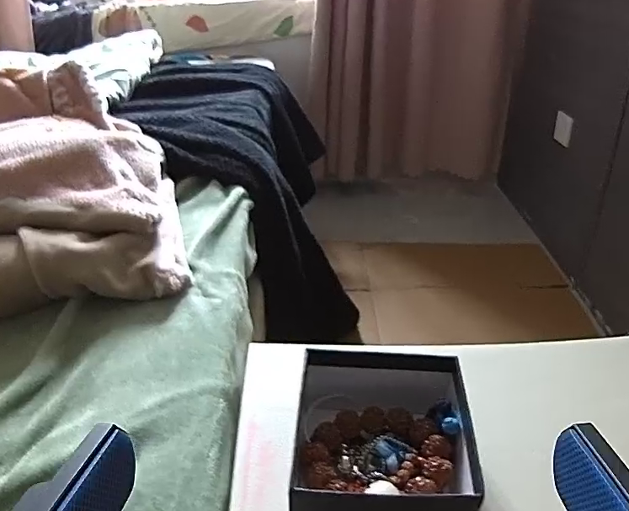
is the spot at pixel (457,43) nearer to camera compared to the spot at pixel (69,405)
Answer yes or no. No
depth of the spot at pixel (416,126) 166.0 centimeters
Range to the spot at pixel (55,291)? 43.9 centimeters
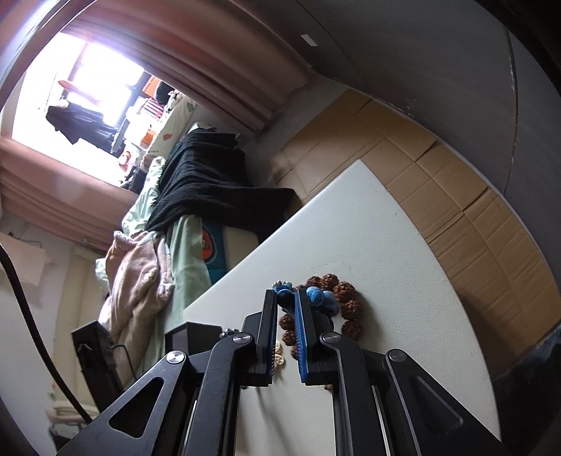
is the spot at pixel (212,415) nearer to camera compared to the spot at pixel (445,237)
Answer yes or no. Yes
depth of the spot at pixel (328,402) 16.0 centimeters
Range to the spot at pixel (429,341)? 12.2 centimeters
